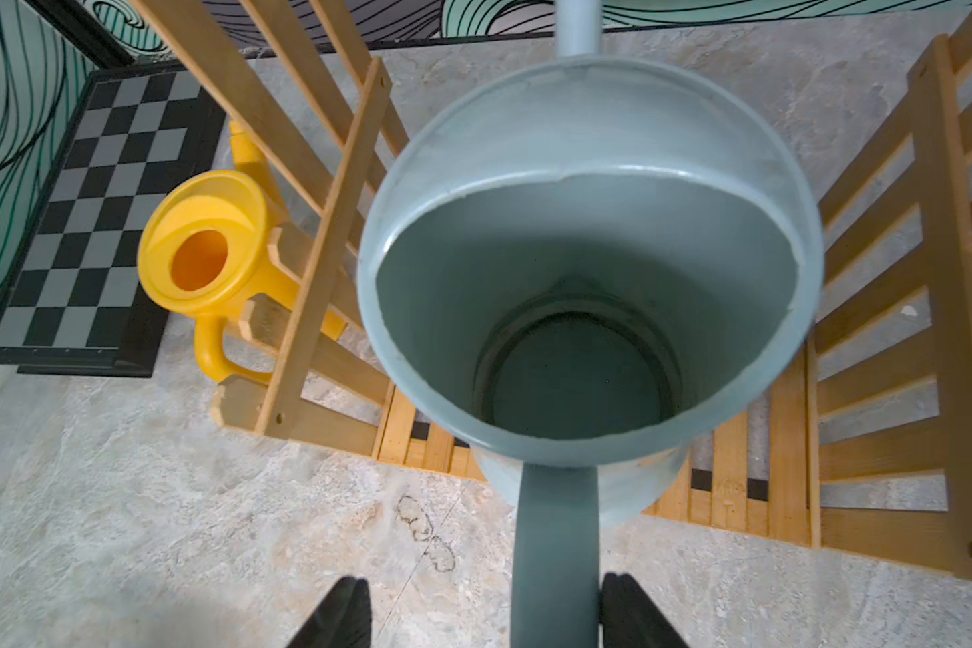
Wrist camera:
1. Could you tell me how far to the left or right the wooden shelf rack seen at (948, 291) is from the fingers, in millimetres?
right: 185 mm
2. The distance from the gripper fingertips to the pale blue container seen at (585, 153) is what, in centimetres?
about 9.7 cm
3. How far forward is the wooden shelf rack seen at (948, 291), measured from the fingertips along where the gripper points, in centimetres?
about 10.6 cm
